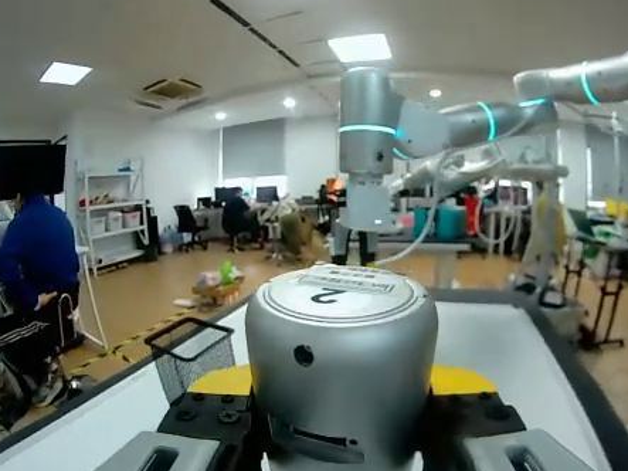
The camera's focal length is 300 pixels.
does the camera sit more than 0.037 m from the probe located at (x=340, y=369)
yep

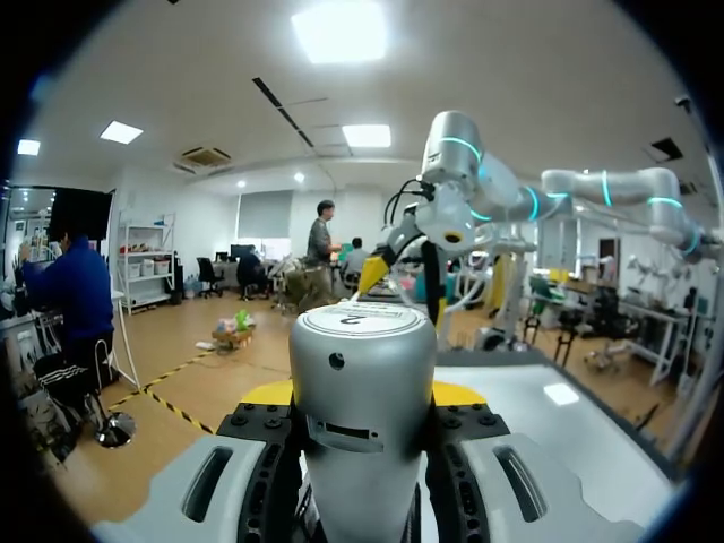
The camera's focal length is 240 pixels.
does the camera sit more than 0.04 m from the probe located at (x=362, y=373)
yep

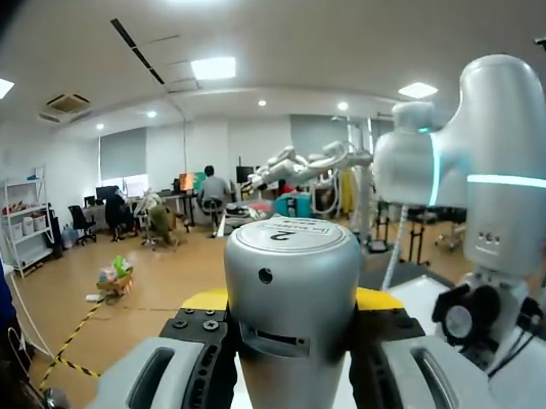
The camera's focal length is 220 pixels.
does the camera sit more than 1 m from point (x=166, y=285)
yep

